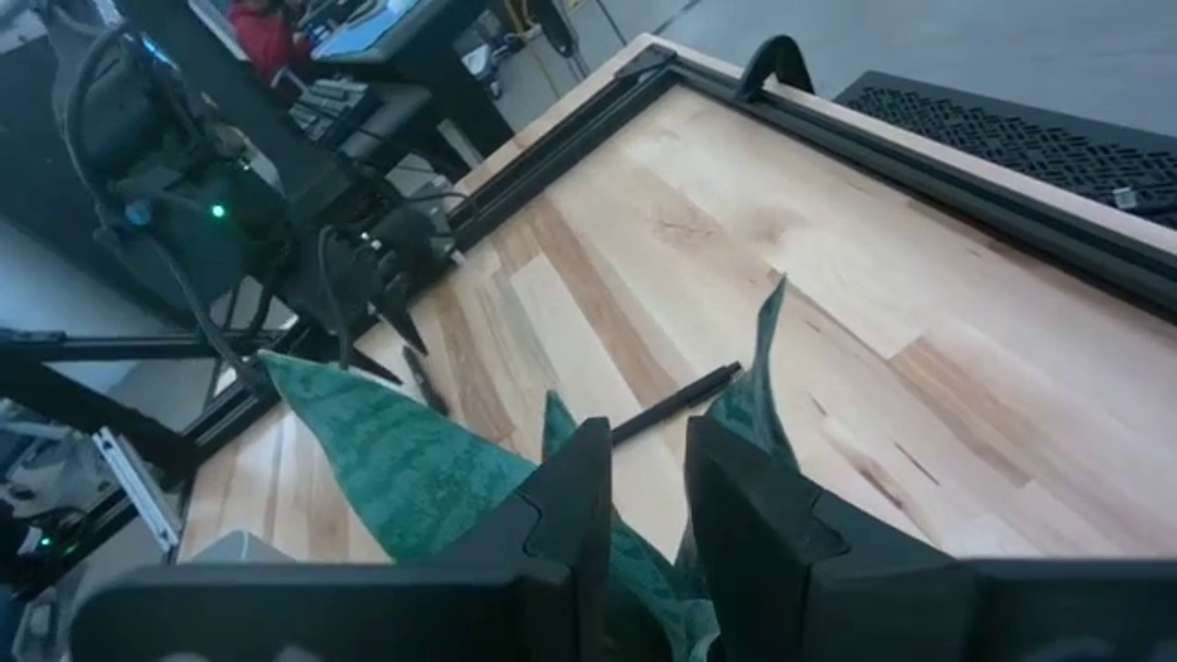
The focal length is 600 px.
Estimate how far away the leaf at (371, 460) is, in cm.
16.0
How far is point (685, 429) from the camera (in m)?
0.381
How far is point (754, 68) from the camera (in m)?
0.533
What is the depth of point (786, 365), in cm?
36.9
